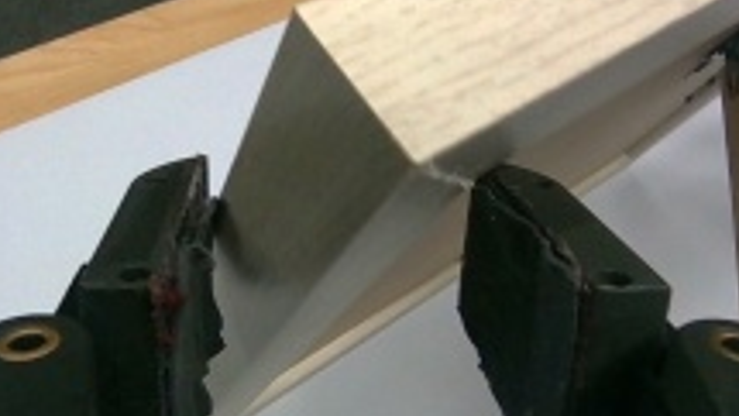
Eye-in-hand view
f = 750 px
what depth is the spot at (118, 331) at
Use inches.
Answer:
From where the picture was taken, the spot at (118, 331) is about 2.8 in away.
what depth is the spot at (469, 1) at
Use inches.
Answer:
From where the picture was taken, the spot at (469, 1) is about 3.3 in away.
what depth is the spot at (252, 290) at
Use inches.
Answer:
From where the picture was taken, the spot at (252, 290) is about 4.7 in away.
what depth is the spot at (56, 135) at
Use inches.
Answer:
From where the picture was taken, the spot at (56, 135) is about 13.0 in away.
